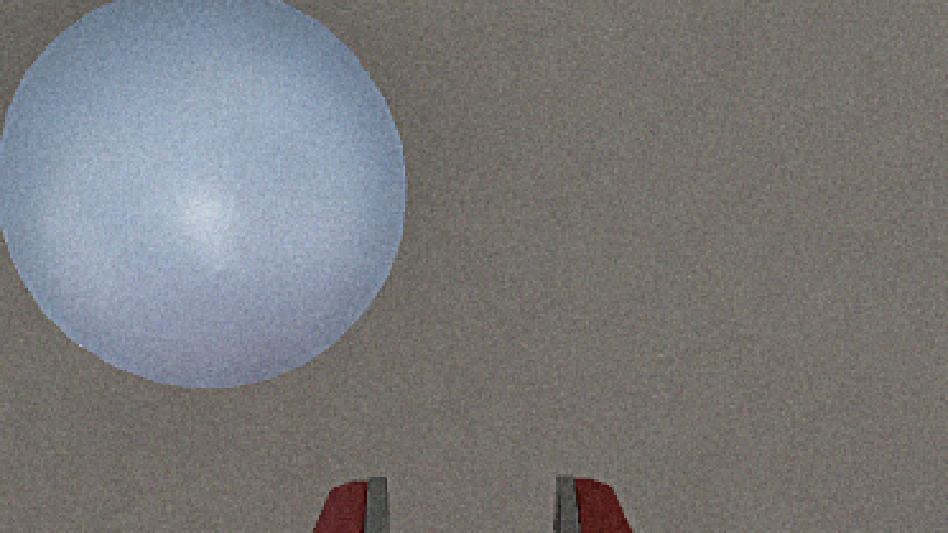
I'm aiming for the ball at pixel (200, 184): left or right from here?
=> It's left for the ball at pixel (200, 184).
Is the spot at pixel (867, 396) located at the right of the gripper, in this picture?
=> yes
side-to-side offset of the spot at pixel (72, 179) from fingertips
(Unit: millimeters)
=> 34 mm to the left or so.
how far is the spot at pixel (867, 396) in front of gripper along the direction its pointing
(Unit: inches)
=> That'd be 2 in.
